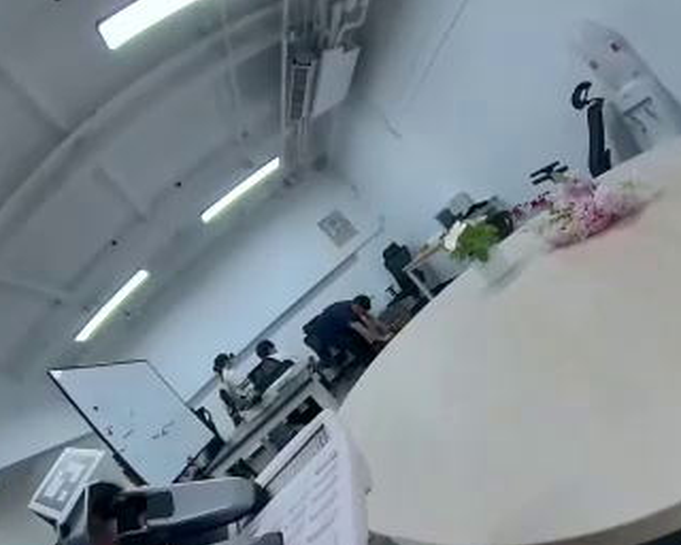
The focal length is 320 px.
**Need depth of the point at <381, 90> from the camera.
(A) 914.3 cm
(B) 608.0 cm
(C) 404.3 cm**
(C)

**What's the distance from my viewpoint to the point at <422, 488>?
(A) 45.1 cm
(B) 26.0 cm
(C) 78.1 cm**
(B)

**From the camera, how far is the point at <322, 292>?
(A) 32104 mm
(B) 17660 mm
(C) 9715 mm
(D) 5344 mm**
(D)

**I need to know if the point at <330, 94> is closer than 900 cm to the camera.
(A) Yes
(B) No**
(A)

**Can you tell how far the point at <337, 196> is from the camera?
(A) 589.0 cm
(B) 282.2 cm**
(A)

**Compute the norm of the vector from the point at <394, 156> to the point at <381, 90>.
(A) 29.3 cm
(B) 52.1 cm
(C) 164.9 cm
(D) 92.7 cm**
(D)

